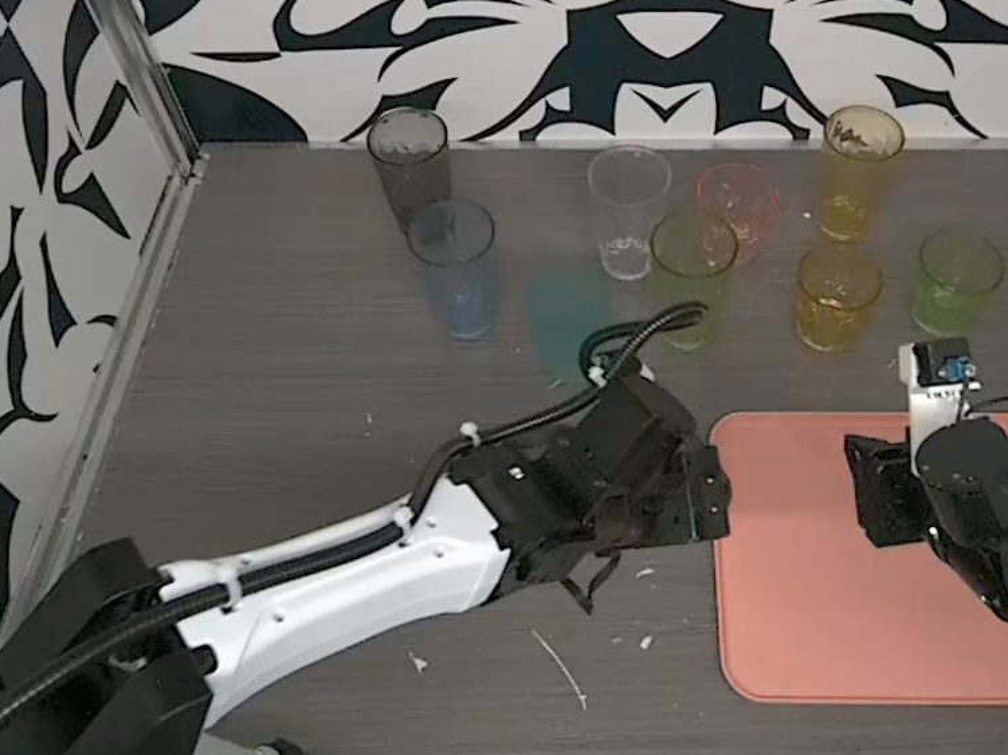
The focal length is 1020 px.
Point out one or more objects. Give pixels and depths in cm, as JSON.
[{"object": "blue glass", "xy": [459, 255], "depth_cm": 95.4}, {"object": "clear glass", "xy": [628, 185], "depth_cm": 103.1}, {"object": "dark smoky glass", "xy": [410, 148], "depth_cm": 111.7}, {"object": "short amber glass", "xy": [830, 313], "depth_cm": 108.5}, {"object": "tall amber glass", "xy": [855, 158], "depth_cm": 104.6}]
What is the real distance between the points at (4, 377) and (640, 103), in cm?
72.8
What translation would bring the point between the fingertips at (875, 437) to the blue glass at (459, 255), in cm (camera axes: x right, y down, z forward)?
-35.3, -14.4, 15.0
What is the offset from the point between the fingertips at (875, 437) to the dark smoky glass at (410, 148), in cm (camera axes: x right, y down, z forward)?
-43.4, -26.1, 31.3
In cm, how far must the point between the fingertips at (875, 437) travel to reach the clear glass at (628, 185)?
36.8
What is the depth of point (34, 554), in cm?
96.1
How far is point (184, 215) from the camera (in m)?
1.225
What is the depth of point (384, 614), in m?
0.533
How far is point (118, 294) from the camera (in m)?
1.173
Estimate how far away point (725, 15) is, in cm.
115.3
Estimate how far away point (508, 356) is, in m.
1.051
